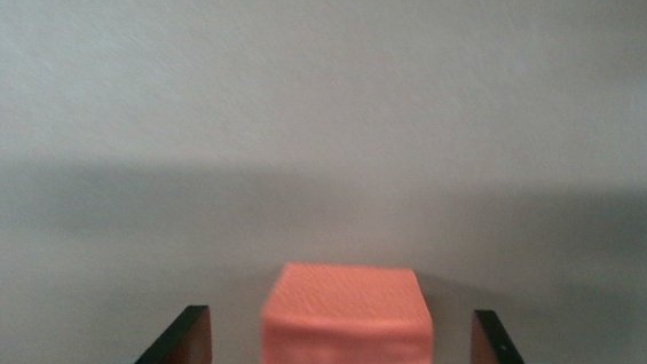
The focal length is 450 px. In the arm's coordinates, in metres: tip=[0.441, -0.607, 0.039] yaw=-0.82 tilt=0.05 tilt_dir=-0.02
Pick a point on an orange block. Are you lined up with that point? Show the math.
Orange block: pixel (345, 349)
Going straight down, the gripper lands at: (342, 331)
Error right in the picture ≈ 0.001 m
Error up in the picture ≈ 0.000 m
Picture right, in the arm's axes = (cos(yaw), sin(yaw)) = (cos(-0.82), sin(-0.82)) = (0.682, -0.731)
Picture up, in the arm's axes = (-sin(yaw), cos(yaw)) = (0.731, 0.682)
Move = error right × picture right + error up × picture up = 0.001 × (0.682, -0.731) + 0.000 × (0.731, 0.682) = (0.001, -0.001) m
Target = tip + move = (0.441, -0.607) + (0.001, -0.001) = (0.442, -0.608) m
Distance to move = √(0.001² + (-0.001)²) = 0.001 m
Lined up (within 0.02 m)? 0.001 < 0.02, so yes
